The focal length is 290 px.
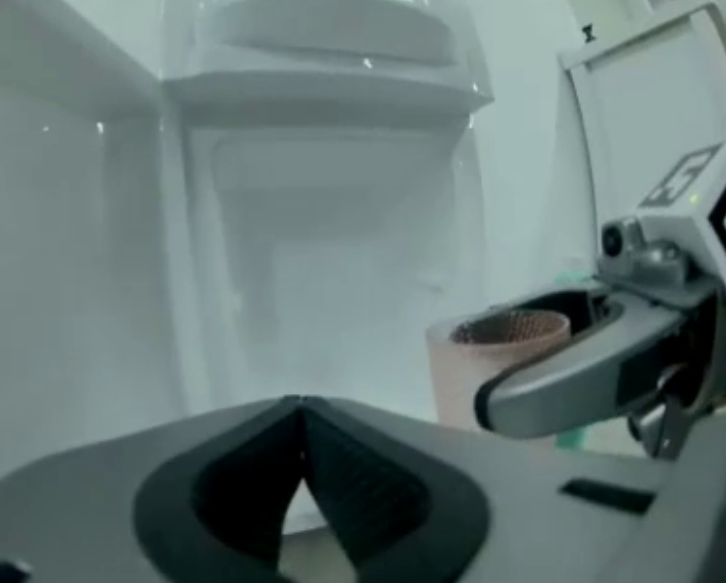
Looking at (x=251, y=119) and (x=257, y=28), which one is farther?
(x=251, y=119)

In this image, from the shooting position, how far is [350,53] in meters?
0.172

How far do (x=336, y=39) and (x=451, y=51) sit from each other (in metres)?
0.117

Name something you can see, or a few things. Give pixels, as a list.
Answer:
- cup (486, 354)

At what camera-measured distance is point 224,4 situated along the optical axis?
0.423 feet

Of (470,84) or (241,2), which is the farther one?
(470,84)

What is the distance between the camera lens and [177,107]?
0.544 feet

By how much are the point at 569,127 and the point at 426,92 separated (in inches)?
22.01

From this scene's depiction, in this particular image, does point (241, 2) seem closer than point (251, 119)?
Yes

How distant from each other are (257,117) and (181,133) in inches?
2.54

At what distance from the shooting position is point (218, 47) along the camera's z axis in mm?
138

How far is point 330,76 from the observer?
0.177 meters

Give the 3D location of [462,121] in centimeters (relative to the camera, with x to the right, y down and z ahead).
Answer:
(11.8, -18.4, 29.2)

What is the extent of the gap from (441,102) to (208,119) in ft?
0.696

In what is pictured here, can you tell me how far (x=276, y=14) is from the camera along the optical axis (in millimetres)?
139

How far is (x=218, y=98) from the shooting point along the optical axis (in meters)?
0.172

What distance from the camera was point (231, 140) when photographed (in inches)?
8.30

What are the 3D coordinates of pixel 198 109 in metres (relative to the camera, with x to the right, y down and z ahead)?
(-0.125, -0.141, 0.177)
